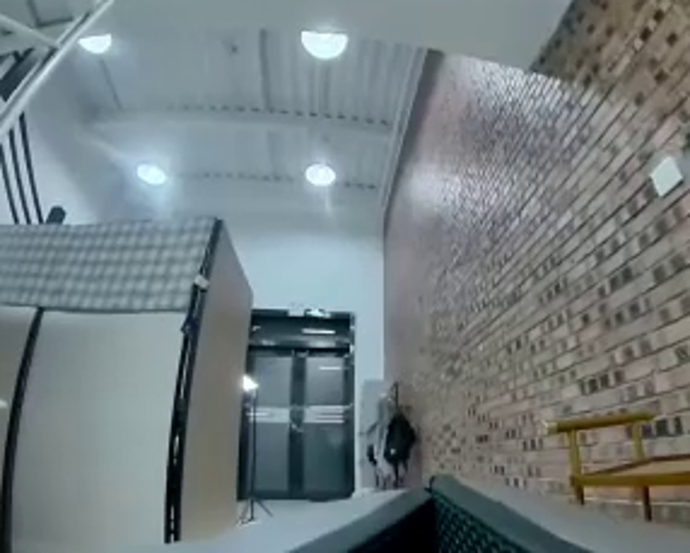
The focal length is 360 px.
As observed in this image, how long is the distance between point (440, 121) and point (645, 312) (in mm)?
3152

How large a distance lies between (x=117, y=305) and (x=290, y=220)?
6.068 meters

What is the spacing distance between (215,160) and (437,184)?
17.574ft

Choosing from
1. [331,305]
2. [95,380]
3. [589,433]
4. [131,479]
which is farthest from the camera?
[331,305]

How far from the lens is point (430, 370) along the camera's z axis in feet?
10.421

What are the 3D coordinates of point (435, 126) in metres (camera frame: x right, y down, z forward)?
(0.910, -1.609, 3.662)

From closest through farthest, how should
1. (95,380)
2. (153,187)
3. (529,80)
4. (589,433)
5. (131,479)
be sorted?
(589,433) < (131,479) < (95,380) < (529,80) < (153,187)

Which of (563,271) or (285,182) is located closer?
(563,271)

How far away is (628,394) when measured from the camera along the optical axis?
33.73 inches

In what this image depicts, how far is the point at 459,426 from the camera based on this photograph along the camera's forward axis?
7.636 feet

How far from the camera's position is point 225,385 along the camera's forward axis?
1945mm

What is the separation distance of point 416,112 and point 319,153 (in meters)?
2.563

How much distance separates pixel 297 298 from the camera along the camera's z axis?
6880 mm

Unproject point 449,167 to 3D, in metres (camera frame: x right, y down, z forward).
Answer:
(0.878, -0.954, 3.002)

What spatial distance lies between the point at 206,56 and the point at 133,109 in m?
1.920

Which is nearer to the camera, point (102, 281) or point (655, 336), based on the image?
point (655, 336)

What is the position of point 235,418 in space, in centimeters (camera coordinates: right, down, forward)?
(-67.3, 82.9, 209.1)

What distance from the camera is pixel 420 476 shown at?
326.9 centimetres

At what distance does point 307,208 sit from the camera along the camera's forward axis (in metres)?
7.713

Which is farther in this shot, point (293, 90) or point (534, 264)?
point (293, 90)

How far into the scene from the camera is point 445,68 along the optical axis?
11.249ft

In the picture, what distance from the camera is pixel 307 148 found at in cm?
686.0

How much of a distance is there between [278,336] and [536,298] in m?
5.625
